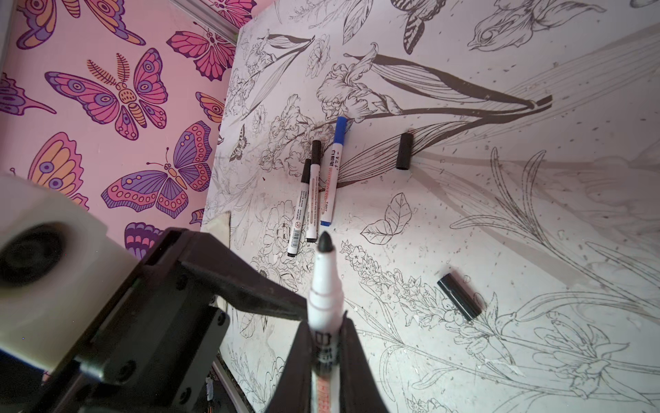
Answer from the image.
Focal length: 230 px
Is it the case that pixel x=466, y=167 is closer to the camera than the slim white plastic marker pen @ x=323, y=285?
No
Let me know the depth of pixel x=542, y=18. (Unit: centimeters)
I'd say 18.6 cm.
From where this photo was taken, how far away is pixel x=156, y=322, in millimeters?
The camera is 116 mm from pixel x=156, y=322.
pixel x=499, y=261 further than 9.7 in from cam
No
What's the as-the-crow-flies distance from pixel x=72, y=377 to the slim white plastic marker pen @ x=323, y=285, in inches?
4.7 in
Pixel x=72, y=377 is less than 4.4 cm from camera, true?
No
